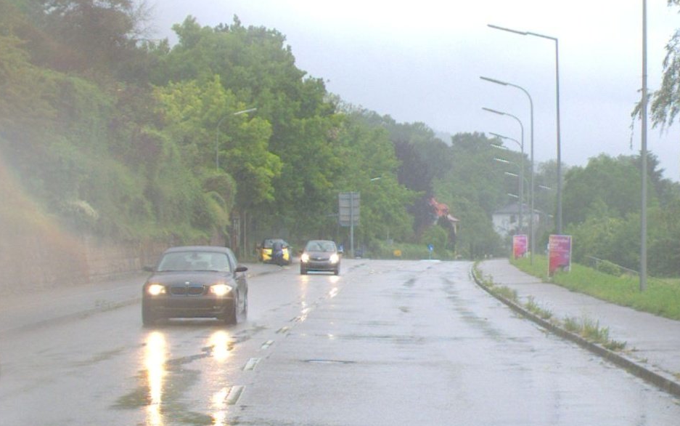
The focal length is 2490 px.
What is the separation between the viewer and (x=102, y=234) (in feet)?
245

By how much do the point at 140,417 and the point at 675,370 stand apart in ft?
29.4

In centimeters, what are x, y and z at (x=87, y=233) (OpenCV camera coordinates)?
(-709, 58, 6989)

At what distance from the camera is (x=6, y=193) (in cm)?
5558

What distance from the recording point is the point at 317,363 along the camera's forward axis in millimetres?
30755

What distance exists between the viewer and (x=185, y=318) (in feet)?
153

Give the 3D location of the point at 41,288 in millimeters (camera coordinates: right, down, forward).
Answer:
(-7262, 1816, 60481)

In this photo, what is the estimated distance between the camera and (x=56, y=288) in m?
62.6

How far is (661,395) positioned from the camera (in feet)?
85.6

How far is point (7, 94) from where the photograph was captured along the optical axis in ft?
151

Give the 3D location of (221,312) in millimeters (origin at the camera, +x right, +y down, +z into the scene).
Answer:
(-2160, 1807, 45324)

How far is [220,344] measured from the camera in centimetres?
4503

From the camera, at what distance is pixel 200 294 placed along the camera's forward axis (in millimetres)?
44928
